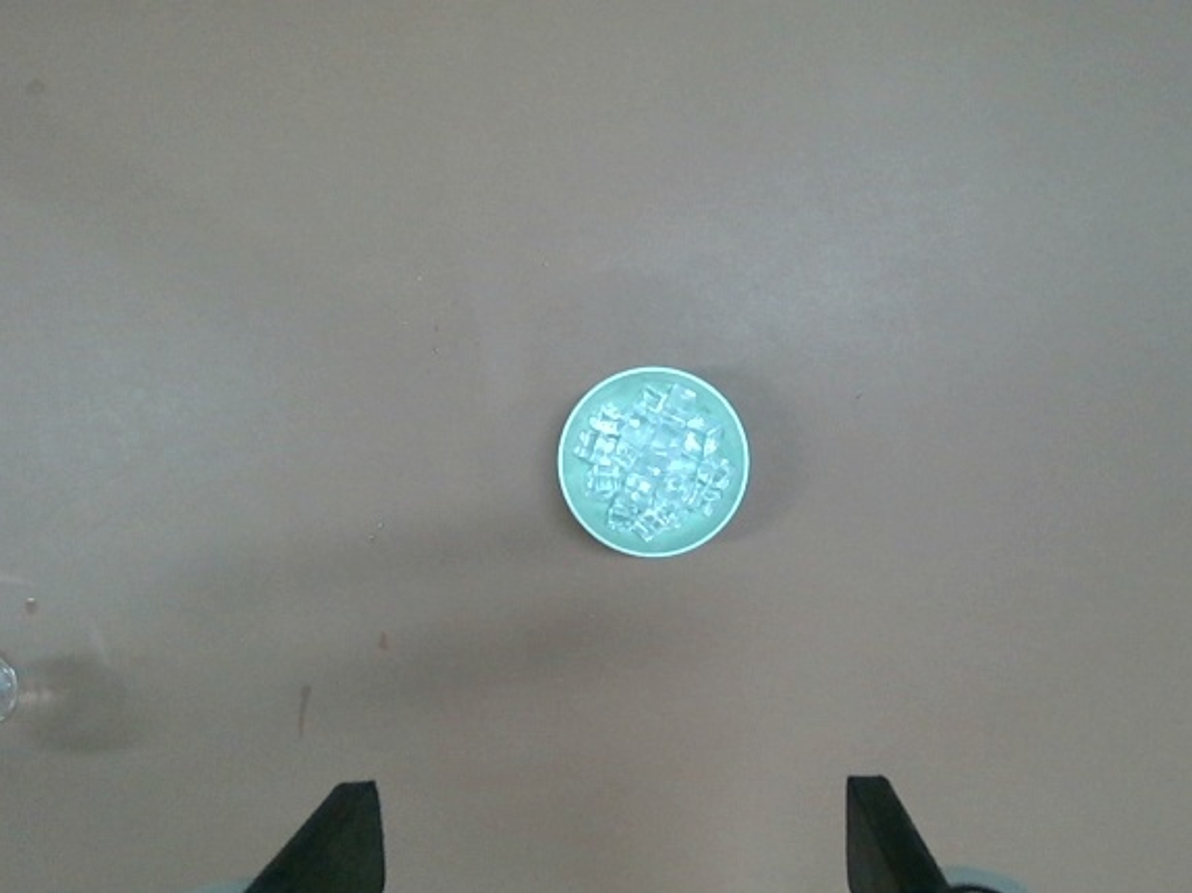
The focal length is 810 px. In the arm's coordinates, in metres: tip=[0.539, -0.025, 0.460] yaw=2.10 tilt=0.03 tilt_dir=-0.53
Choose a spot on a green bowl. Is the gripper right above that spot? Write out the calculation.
Green bowl: at (692, 520)
Where the gripper would land: (660, 507)
Gap right in the picture ~ 0.024 m
Gap up in the picture ~ -0.009 m
Picture right, in the arm's axes = (cos(yaw), sin(yaw)) = (cos(2.10), sin(2.10)) = (-0.505, 0.863)
Picture up, in the arm's axes = (-sin(yaw), cos(yaw)) = (-0.863, -0.505)
Move = gap right * picture right + gap up * picture up = 0.024 * (-0.505, 0.863) + (-0.009) * (-0.863, -0.505) = (-0.004, 0.025) m
New position = tip + move = (0.539, -0.025) + (-0.004, 0.025) = (0.535, 0.000) m
Distance to move = sqrt((-0.004)**2 + 0.025**2) = 0.025 m
Lined up (within 0.02 m)? 0.025 >= 0.02, so no
